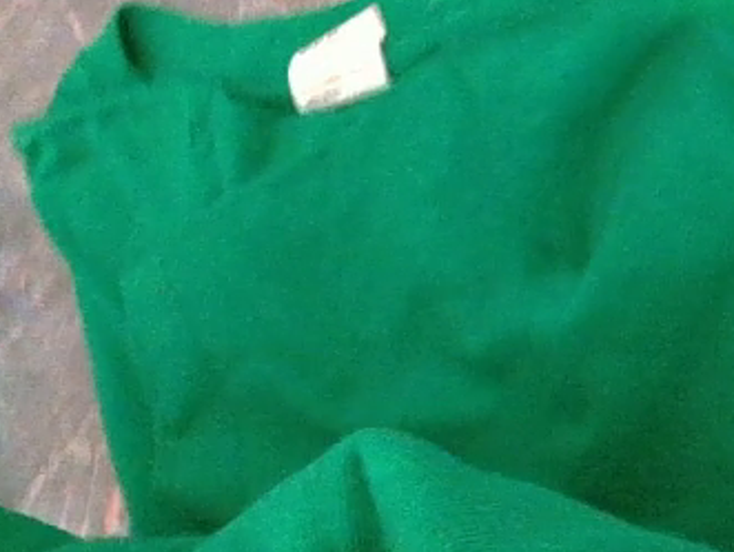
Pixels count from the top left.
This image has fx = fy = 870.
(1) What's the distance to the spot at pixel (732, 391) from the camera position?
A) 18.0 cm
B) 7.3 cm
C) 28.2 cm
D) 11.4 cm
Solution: A) 18.0 cm
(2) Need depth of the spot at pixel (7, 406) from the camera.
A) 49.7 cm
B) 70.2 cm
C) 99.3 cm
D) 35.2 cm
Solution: D) 35.2 cm
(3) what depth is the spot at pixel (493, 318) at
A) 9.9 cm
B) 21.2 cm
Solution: B) 21.2 cm
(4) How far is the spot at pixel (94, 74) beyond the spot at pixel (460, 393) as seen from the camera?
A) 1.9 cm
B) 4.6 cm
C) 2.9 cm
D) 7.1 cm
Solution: D) 7.1 cm
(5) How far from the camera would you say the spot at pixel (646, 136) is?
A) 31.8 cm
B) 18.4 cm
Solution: B) 18.4 cm
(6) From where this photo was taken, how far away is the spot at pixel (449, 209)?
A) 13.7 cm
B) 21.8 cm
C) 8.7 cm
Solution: B) 21.8 cm
